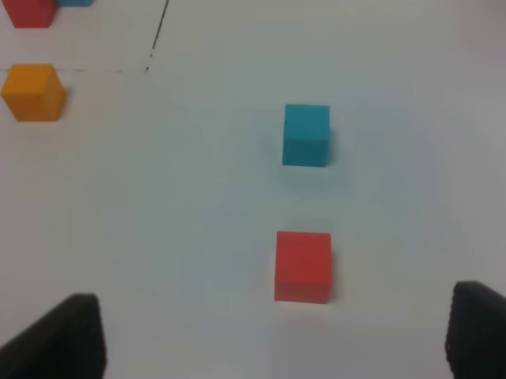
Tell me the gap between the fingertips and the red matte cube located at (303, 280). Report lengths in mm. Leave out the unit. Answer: 225
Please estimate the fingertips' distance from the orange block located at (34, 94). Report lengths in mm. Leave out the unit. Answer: 402
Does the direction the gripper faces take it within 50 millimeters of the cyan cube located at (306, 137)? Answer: no
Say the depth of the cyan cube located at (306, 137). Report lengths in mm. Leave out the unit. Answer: 413
